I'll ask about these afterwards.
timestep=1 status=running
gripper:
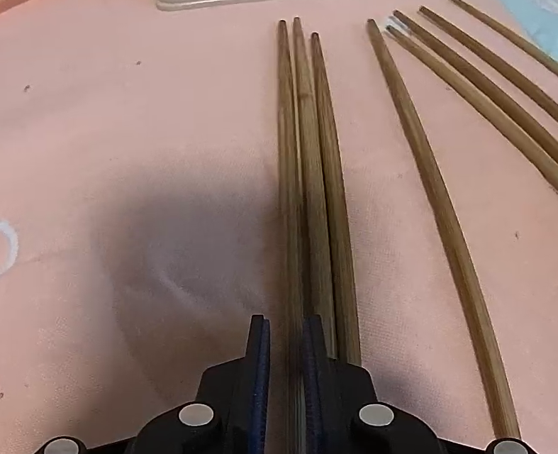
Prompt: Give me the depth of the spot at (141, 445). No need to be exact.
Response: 69 mm

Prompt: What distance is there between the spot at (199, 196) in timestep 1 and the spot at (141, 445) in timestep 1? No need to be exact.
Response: 107 mm

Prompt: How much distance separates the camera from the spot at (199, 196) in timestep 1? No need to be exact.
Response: 163 mm

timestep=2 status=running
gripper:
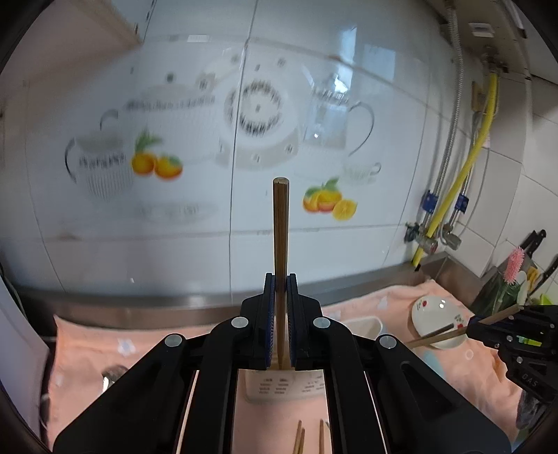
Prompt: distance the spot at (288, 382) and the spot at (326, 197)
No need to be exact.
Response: 263 mm

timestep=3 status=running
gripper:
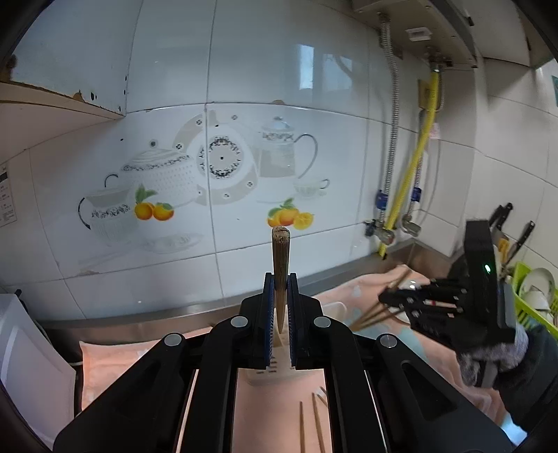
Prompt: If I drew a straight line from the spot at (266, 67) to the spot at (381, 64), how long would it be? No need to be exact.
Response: 295 mm

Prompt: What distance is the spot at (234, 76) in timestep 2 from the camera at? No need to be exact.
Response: 195 mm

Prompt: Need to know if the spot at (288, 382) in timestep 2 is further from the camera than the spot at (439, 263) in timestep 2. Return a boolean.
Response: false

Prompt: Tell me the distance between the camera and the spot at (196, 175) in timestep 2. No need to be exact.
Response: 235 mm

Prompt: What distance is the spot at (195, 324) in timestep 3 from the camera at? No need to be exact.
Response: 376 mm

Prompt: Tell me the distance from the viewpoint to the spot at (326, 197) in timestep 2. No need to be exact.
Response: 309 mm

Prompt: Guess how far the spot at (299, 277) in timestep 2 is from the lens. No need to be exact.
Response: 368 mm

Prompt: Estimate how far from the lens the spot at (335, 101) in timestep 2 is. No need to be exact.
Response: 244 mm

